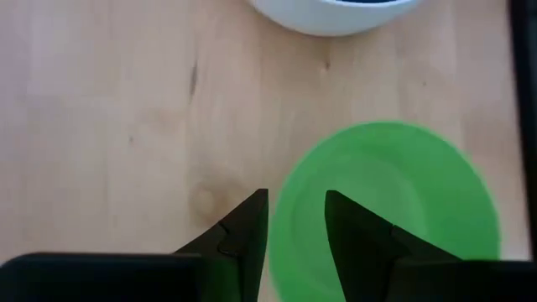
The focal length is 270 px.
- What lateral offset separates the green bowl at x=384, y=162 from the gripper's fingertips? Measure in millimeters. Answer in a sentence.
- To be in line with the green bowl at x=384, y=162, the fingertips should slide 62 millimeters to the right.
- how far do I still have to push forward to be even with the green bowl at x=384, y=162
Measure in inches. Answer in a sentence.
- For the fingertips to be even with the green bowl at x=384, y=162, the arm must advance 2.5 inches.
